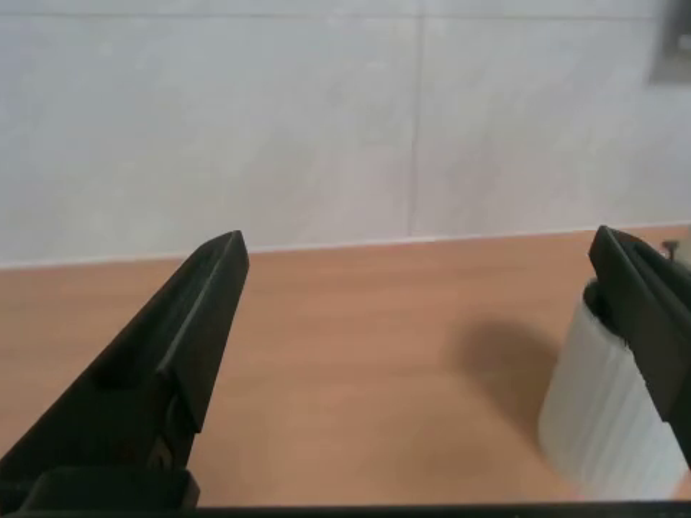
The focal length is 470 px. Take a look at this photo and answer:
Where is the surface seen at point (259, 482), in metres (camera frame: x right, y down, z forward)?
(-0.088, 0.232, 0.492)

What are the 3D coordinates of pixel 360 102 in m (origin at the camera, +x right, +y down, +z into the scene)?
(0.026, -0.259, 0.785)

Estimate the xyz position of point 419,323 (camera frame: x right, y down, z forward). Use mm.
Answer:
(112, 97, 703)

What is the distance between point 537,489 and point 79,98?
826 millimetres

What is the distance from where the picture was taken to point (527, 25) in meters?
0.736

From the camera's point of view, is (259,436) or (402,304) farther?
(402,304)

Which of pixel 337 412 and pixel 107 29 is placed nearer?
pixel 337 412

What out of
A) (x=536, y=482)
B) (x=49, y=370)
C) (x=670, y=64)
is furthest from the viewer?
(x=670, y=64)

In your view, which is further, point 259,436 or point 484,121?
point 484,121

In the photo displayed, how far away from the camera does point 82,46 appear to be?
717 millimetres

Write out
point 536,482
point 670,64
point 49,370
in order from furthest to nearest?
point 670,64
point 49,370
point 536,482

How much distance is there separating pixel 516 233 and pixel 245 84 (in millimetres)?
590

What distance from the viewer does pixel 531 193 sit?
90.6cm

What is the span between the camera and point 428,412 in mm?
560

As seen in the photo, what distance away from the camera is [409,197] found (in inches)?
35.11

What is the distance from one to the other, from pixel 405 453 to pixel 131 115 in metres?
0.650

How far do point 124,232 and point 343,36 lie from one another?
1.686 feet

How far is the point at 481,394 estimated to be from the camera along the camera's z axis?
581mm

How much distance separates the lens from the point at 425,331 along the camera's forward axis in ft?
2.253

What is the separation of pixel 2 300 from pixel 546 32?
0.968m

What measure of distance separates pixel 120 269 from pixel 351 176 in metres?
0.433

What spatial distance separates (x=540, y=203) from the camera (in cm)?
92.1

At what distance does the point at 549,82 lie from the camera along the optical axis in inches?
30.99
